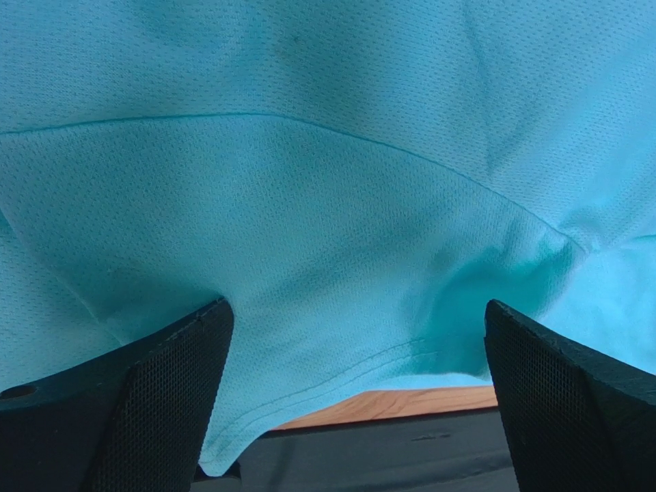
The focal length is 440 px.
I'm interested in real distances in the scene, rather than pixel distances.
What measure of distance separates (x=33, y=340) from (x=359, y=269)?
0.104 meters

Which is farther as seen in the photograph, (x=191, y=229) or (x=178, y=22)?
(x=191, y=229)

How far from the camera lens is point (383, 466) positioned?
24.8 cm

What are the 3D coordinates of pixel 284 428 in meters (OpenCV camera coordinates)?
(-0.020, 0.084, 0.204)

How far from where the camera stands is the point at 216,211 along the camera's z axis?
13.0 cm

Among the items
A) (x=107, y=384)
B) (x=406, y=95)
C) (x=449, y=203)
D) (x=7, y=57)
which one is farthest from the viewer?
(x=449, y=203)

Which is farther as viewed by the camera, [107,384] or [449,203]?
[449,203]

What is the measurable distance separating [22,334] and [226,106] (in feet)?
0.299

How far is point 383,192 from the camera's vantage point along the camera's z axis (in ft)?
0.468

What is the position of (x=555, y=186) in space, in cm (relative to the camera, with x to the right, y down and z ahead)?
(8.7, -2.3, 16.4)

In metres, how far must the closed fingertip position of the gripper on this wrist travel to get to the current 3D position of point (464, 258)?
0.051

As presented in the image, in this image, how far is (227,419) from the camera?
176 mm

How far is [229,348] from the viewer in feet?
0.515

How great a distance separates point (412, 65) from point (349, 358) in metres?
0.112

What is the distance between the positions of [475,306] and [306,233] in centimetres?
9.0

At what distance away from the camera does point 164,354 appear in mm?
100

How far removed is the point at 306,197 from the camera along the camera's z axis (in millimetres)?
136

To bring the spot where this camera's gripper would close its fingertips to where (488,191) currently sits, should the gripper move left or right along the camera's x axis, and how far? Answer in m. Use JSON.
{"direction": "right", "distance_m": 0.048}

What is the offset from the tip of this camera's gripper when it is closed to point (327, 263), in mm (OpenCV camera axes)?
(-9, -15, 2)

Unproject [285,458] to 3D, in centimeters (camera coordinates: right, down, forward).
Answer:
(-2.0, 10.3, 21.4)

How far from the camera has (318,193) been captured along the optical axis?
13.7cm

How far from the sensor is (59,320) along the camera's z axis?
137mm

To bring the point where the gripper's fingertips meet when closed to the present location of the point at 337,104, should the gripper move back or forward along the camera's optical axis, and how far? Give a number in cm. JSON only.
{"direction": "back", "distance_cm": 2.3}

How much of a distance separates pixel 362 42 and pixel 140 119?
6.0 cm

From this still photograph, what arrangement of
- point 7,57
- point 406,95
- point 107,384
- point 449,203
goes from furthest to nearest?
point 449,203 > point 406,95 > point 7,57 > point 107,384

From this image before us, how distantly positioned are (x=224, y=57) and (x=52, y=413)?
3.34 inches
